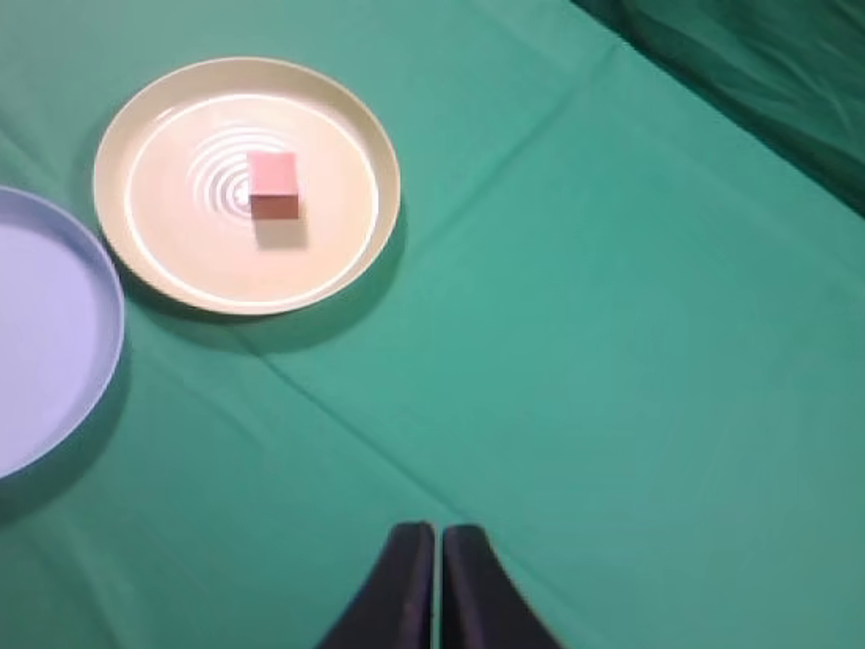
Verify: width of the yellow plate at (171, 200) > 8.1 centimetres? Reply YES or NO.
YES.
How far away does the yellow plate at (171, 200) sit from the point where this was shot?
489 millimetres.
